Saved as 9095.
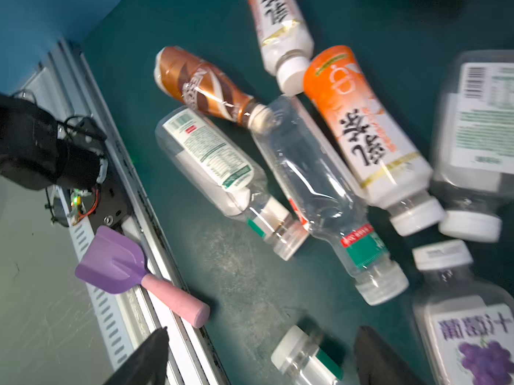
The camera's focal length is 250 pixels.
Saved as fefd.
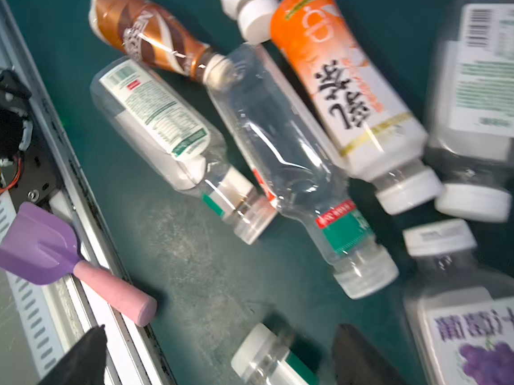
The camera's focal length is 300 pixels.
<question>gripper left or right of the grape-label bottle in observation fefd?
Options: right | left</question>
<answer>left</answer>
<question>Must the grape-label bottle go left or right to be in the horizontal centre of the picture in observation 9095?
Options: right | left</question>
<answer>left</answer>
